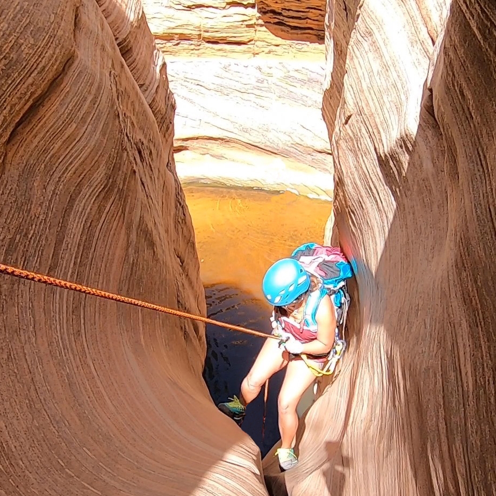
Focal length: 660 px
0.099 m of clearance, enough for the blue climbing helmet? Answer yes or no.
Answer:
no
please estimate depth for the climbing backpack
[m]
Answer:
3.41 m or so.
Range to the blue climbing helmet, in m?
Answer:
The blue climbing helmet sits about 3.25 m away.
